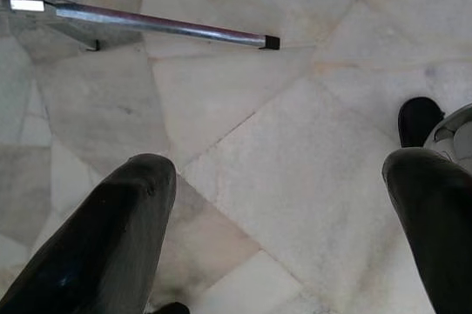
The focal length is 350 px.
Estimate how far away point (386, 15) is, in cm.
58.3
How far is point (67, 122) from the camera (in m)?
0.803
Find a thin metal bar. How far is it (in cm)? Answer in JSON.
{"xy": [73, 10], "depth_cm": 42.3}
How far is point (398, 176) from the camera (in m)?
0.094
